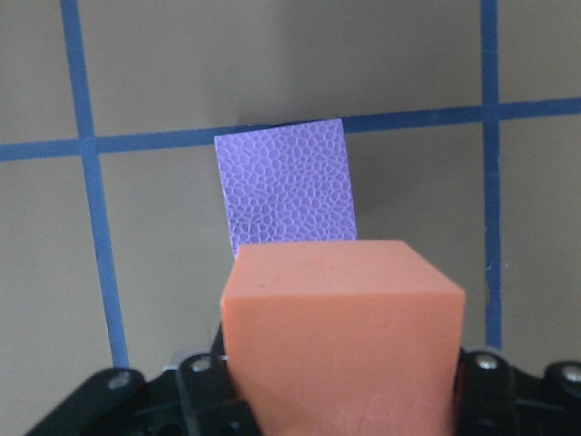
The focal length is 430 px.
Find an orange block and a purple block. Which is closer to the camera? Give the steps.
Orange block: pixel (343, 329), depth ≈ 11.2 cm
Purple block: pixel (283, 174), depth ≈ 19.4 cm
Compare the depths: 11.2 < 19.4
Closer to the camera: orange block
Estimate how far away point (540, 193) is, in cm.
25.9
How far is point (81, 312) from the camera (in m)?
0.269
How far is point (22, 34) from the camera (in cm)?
24.4
